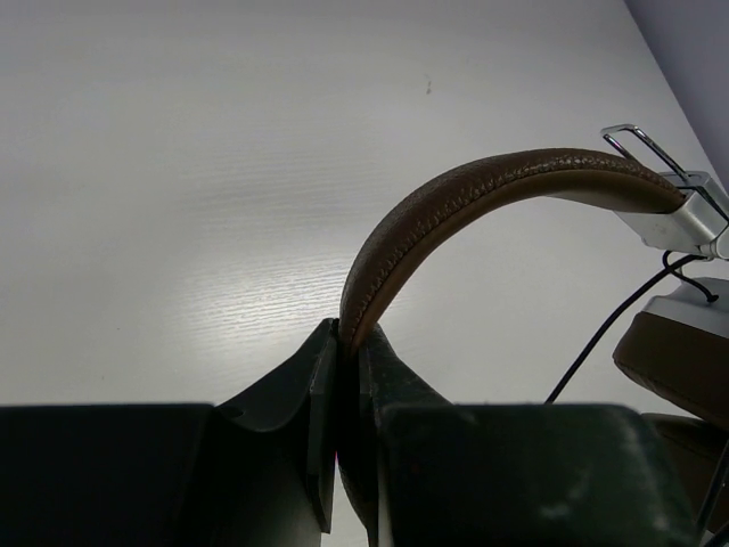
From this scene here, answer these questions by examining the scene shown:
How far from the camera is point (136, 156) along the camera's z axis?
314mm

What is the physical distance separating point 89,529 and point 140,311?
0.926 feet

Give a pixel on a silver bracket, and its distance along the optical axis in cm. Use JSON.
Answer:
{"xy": [684, 217], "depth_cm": 12.9}

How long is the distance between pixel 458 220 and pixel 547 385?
12.52 inches

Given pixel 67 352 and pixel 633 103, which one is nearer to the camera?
pixel 67 352

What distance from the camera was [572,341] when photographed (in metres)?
0.411

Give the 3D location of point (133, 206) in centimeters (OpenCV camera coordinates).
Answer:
(-15.9, -5.0, 30.2)

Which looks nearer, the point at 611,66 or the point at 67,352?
the point at 67,352

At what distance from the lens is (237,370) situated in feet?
0.956

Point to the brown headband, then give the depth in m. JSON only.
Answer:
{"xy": [480, 193], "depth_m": 0.112}

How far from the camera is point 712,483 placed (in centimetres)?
14.2

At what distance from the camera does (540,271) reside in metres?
0.425

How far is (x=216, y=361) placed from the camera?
0.947ft

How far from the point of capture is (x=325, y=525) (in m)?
0.091

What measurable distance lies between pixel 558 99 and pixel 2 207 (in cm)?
55.6

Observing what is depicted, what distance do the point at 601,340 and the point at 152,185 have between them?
0.413m

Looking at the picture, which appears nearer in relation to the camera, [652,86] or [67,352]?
[67,352]

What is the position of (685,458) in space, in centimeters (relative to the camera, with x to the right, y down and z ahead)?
(10.8, 6.1, 15.0)

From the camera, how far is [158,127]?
0.329 meters
